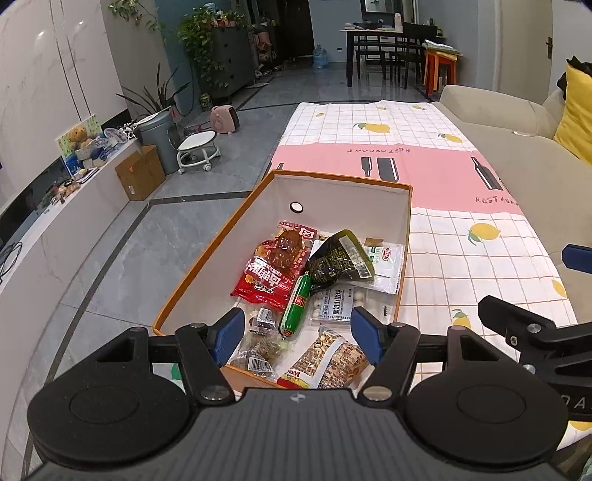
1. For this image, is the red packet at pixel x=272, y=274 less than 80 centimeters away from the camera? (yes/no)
Yes.
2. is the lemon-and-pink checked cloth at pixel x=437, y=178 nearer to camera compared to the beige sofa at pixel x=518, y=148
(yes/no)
Yes.
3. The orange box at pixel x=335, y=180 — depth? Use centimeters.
38.8
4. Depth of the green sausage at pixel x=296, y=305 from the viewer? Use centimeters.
33.3
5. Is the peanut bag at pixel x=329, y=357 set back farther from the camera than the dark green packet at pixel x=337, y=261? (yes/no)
No.
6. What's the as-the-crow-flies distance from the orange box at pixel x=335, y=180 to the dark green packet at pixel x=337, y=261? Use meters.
0.120
